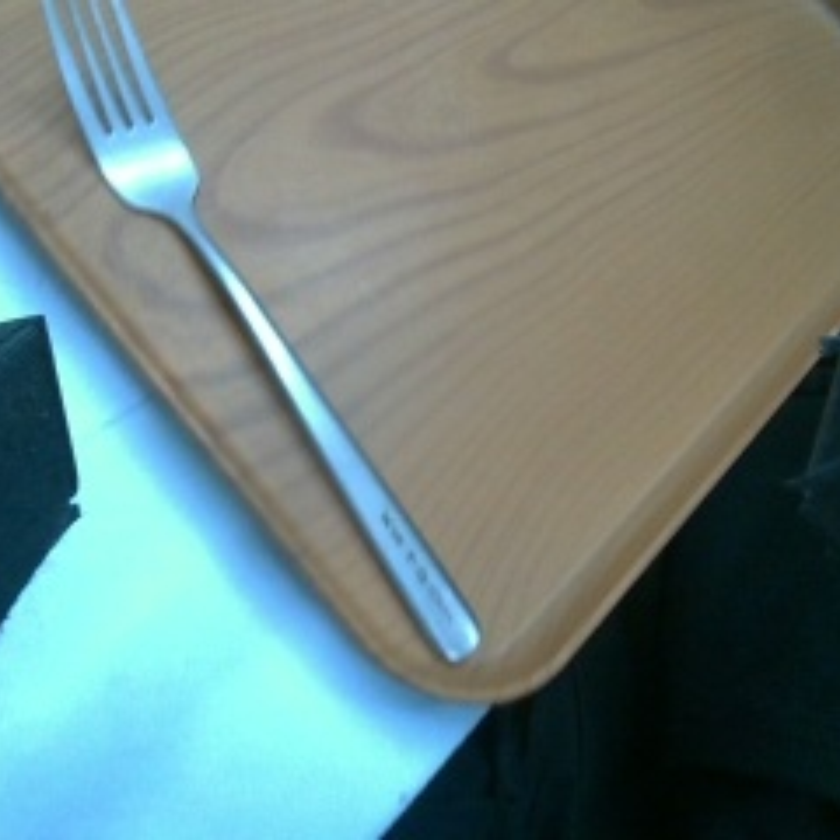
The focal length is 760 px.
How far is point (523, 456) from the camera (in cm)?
20.4
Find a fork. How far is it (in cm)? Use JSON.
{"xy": [127, 127], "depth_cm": 19.7}
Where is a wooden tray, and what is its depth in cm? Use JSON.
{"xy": [561, 201], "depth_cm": 24.6}
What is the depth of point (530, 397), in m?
0.212
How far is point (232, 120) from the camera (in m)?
0.215
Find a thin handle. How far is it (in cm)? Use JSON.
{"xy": [432, 596], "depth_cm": 17.8}
